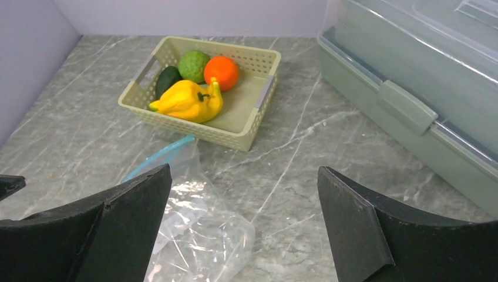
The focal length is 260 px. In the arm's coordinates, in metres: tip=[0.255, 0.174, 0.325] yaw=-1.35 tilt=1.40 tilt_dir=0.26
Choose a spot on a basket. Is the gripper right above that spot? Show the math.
Basket: at (218, 132)
Going straight down, the gripper lands at: (285, 245)
Offset right in the picture ≈ -0.101 m
Offset up in the picture ≈ 0.179 m
Picture right, in the arm's axes = (cos(yaw), sin(yaw)) = (cos(-1.35), sin(-1.35)) = (0.219, -0.976)
Picture up, in the arm's axes = (-sin(yaw), cos(yaw)) = (0.976, 0.219)
Move = offset right × picture right + offset up × picture up = -0.101 × (0.219, -0.976) + 0.179 × (0.976, 0.219) = (0.153, 0.138) m
Goal = tip + move = (0.255, 0.174) + (0.153, 0.138) = (0.408, 0.312) m
Length of the move = √(0.153² + 0.138²) = 0.206 m
Lined up (within 0.02 m)? 0.206 ≥ 0.02, so no
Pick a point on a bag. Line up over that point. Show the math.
Bag: at (204, 241)
Going straight down, the gripper lands at: (285, 245)
Offset right in the picture ≈ -0.138 m
Offset up in the picture ≈ 0.009 m
Picture right, in the arm's axes = (cos(yaw), sin(yaw)) = (cos(-1.35), sin(-1.35)) = (0.219, -0.976)
Picture up, in the arm's axes = (-sin(yaw), cos(yaw)) = (0.976, 0.219)
Move = offset right × picture right + offset up × picture up = -0.138 × (0.219, -0.976) + 0.009 × (0.976, 0.219) = (-0.021, 0.137) m
Goal = tip + move = (0.255, 0.174) + (-0.021, 0.137) = (0.234, 0.311) m
Length of the move = √((-0.021)² + 0.137²) = 0.139 m
Lined up already (within 0.02 m)? 0.139 ≥ 0.02, so no
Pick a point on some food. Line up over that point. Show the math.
Food: at (191, 103)
Going straight down, the gripper lands at: (285, 245)
Offset right in the picture ≈ -0.154 m
Offset up in the picture ≈ 0.239 m
Picture right, in the arm's axes = (cos(yaw), sin(yaw)) = (cos(-1.35), sin(-1.35)) = (0.219, -0.976)
Picture up, in the arm's axes = (-sin(yaw), cos(yaw)) = (0.976, 0.219)
Move = offset right × picture right + offset up × picture up = -0.154 × (0.219, -0.976) + 0.239 × (0.976, 0.219) = (0.200, 0.203) m
Goal = tip + move = (0.255, 0.174) + (0.200, 0.203) = (0.455, 0.377) m
Length of the move = √(0.200² + 0.203²) = 0.285 m
Lined up already (within 0.02 m)? 0.285 ≥ 0.02, so no
